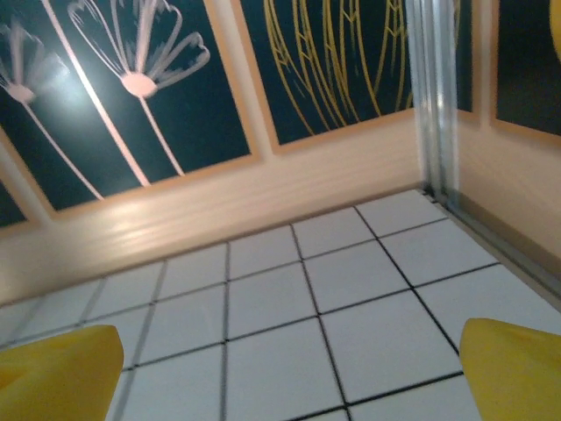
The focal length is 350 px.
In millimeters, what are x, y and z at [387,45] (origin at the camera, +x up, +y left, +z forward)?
(233, -147, 473)

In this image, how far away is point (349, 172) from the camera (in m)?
0.54

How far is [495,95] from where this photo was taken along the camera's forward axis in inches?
15.86

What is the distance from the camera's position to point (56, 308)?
49.5 centimetres

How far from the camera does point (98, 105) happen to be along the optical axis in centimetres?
46.1

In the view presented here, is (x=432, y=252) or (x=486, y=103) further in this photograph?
(x=486, y=103)

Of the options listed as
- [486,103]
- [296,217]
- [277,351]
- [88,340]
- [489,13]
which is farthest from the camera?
[296,217]

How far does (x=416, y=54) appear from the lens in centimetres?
48.0

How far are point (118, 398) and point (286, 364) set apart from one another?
0.539 feet

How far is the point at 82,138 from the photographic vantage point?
0.48 metres

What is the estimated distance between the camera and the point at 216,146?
503 mm

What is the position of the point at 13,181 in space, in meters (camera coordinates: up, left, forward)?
(0.047, 0.380, 0.489)

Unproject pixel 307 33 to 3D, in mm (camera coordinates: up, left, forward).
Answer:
(239, -36, 455)

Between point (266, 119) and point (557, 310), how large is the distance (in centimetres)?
39.3

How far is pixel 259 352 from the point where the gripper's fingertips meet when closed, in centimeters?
26.1

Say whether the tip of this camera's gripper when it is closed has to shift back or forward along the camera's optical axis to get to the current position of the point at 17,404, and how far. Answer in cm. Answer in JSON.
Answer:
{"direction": "back", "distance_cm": 3.3}

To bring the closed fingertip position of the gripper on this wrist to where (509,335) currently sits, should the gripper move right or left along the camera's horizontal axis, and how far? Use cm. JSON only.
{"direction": "right", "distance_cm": 4.9}

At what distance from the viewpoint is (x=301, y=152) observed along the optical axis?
0.52 meters

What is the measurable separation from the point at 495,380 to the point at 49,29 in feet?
1.78

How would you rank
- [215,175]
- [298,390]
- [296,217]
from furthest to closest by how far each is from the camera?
[296,217]
[215,175]
[298,390]

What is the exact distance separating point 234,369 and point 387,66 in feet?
1.43

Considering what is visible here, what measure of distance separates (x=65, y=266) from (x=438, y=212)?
56.7 centimetres

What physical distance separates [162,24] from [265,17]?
0.13 meters

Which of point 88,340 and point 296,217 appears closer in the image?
point 88,340

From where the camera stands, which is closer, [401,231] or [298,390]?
[298,390]

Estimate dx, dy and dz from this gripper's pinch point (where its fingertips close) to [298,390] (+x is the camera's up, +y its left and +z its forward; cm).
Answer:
(-11.3, -1.3, 19.5)

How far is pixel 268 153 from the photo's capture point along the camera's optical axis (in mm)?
517
